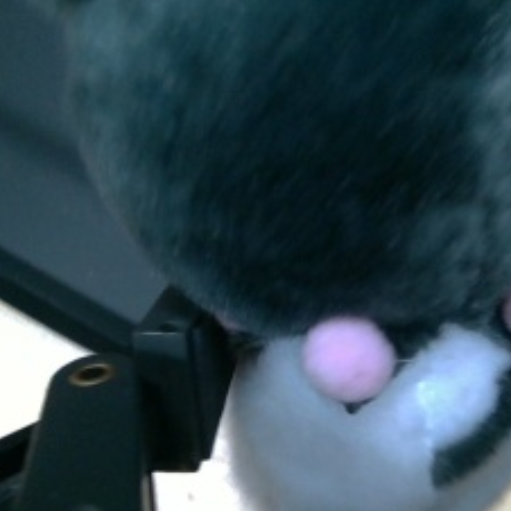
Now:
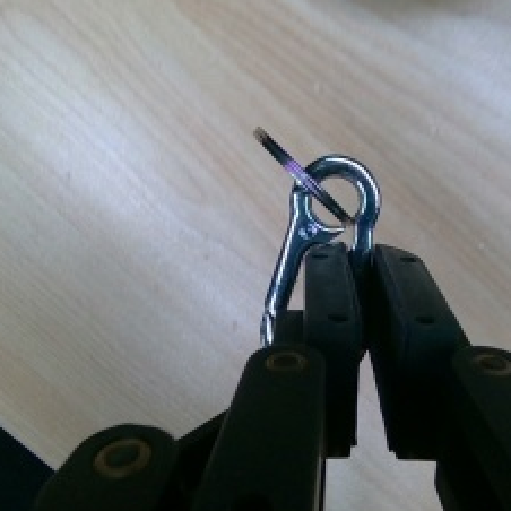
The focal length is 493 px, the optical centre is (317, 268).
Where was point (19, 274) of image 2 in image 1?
out of view
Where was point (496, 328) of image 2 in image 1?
out of view
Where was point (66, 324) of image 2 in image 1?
out of view
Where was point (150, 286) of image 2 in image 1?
out of view
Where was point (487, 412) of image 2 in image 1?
on the gripper
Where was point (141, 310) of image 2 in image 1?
out of view
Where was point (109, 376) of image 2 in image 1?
out of view
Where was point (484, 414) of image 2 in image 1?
on the gripper
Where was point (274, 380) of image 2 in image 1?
on the gripper
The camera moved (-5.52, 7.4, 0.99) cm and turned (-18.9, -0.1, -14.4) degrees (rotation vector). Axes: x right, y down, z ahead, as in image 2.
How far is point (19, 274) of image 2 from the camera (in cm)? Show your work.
In image 1: out of view, so can't triangulate
Estimated depth ≈ 20.1 cm
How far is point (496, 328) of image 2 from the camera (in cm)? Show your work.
In image 1: out of view, so can't triangulate
Estimated depth ≈ 19.8 cm
